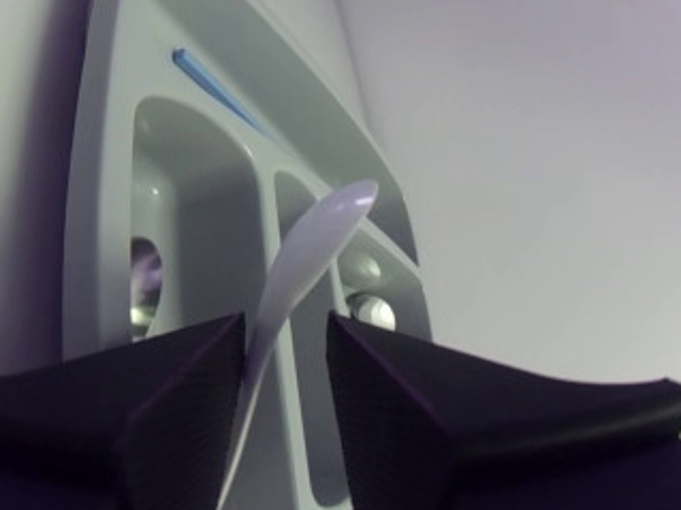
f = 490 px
The z-distance from the camera to the organizer at (x=103, y=94) is 10.2 cm.
The z-distance from the camera to the spot at (x=398, y=141) is 76.5 cm.
The z-distance from the camera to the spot at (x=20, y=498) is 3.6 cm.
The z-distance from the camera to the spot at (x=127, y=193) is 10.3 cm.
